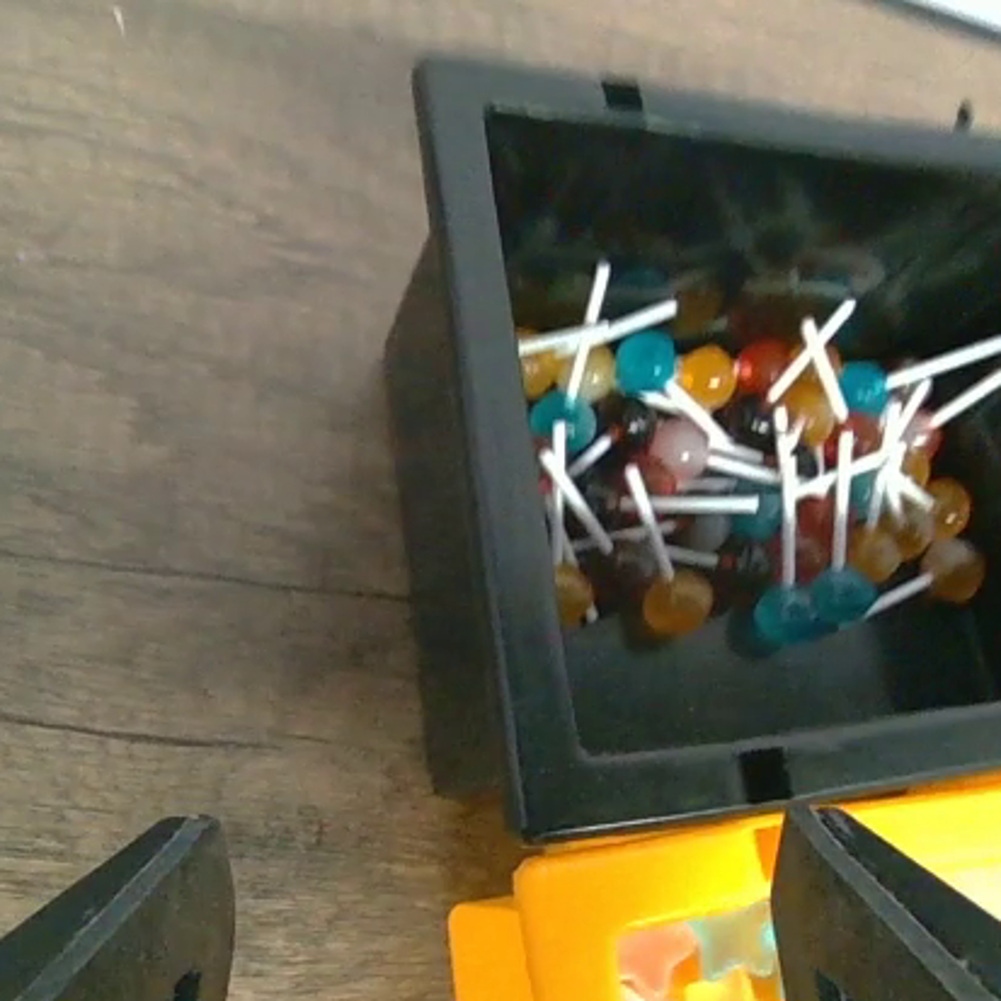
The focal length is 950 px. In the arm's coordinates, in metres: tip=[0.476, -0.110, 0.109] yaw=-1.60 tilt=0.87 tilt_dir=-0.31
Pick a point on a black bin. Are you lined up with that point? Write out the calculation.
Black bin: pixel (912, 187)
Spot straight below the gripper: (347, 888)
Gap right in the image ≈ 0.091 m
Gap up in the image ≈ 0.127 m
Image right, in the arm's axes = (cos(yaw), sin(yaw)) = (cos(-1.60), sin(-1.60)) = (-0.029, -1.000)
Image up, in the arm's axes = (-sin(yaw), cos(yaw)) = (1.000, -0.029)
Move = gap right × image right + gap up × image up = 0.091 × (-0.029, -1.000) + 0.127 × (1.000, -0.029) = (0.124, -0.095) m
Target = tip + move = (0.476, -0.110) + (0.124, -0.095) = (0.600, -0.205) m
Length of the move = √(0.124² + (-0.095)²) = 0.156 m
Lined up (within 0.02 m)? 0.156 ≥ 0.02, so no
